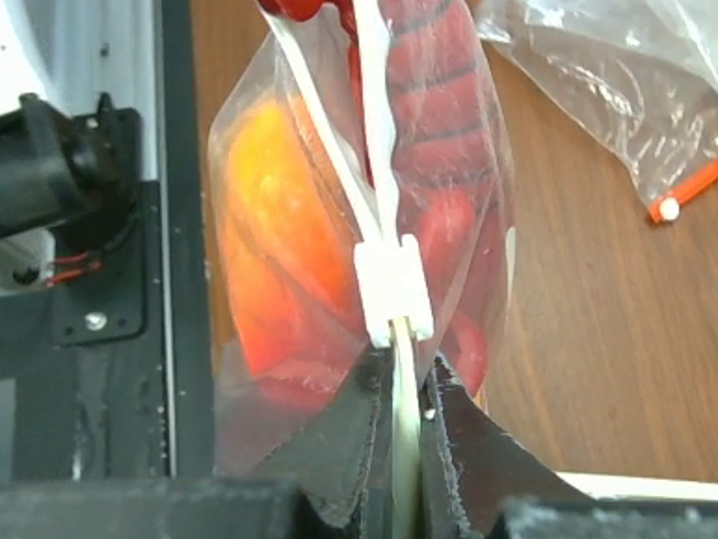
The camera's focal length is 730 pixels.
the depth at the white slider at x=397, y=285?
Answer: 10.6cm
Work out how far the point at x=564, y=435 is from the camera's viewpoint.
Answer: 50.3cm
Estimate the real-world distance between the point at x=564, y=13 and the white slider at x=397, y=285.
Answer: 50.4cm
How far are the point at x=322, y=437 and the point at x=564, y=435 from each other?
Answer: 44.5cm
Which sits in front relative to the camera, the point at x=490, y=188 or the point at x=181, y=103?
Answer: The point at x=490, y=188
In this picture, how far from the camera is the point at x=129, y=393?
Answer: 54.8cm
